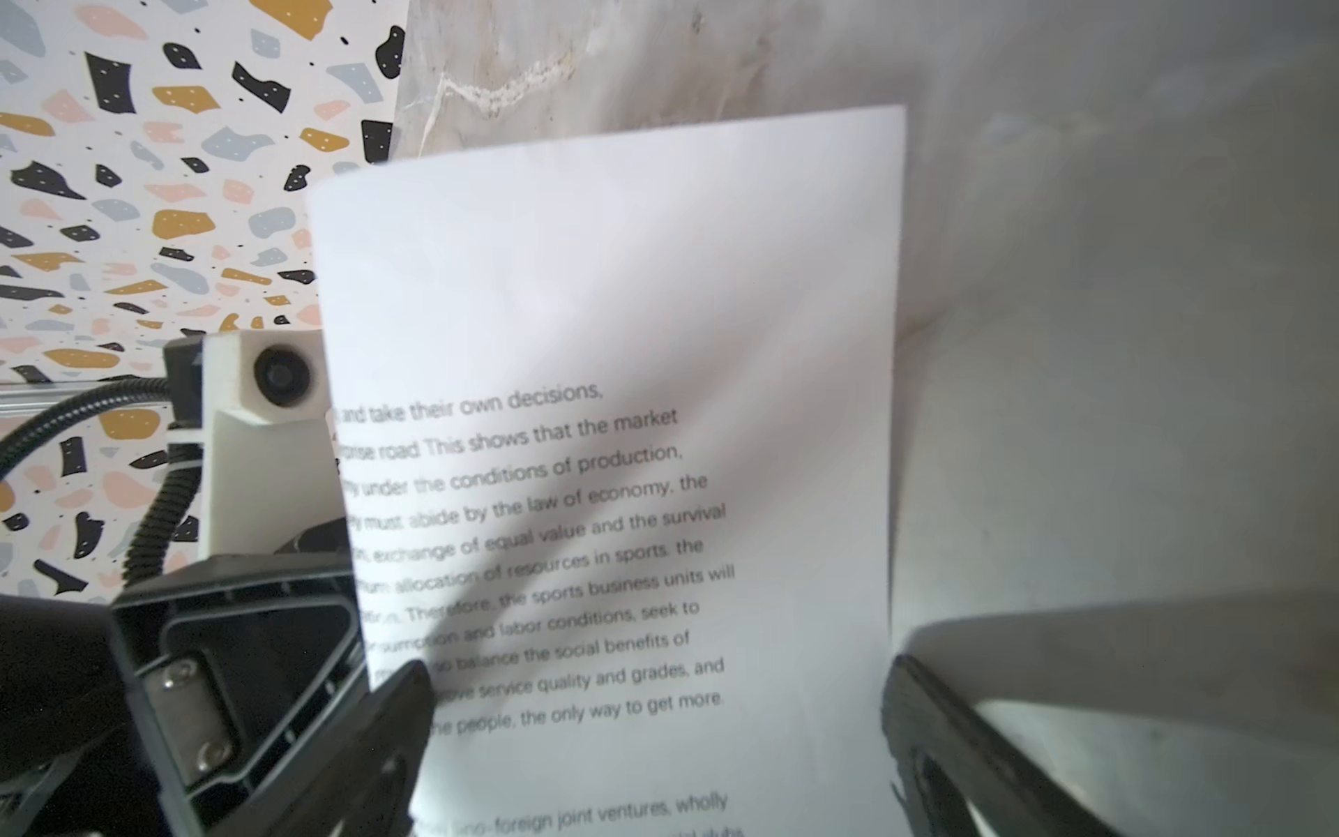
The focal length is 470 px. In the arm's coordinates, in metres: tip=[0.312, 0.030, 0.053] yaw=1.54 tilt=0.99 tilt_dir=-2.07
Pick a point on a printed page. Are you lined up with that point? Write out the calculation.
Printed page: pixel (653, 667)
Spot straight below the gripper: (662, 677)
Error right in the image ≈ -0.002 m
Error up in the image ≈ 0.001 m
Image right, in the arm's axes = (cos(yaw), sin(yaw)) = (cos(1.54), sin(1.54)) = (0.031, 1.000)
Image up, in the arm's axes = (-sin(yaw), cos(yaw)) = (-1.000, 0.031)
Move = error right * image right + error up * image up = -0.002 * (0.031, 1.000) + 0.001 * (-1.000, 0.031) = (-0.001, -0.002) m
Target = tip + move = (0.312, 0.030) + (-0.001, -0.002) = (0.311, 0.028) m
Distance to move = sqrt((-0.001)^2 + (-0.002)^2) = 0.002 m
Lined up (within 0.02 m)? 0.002 < 0.02, so yes
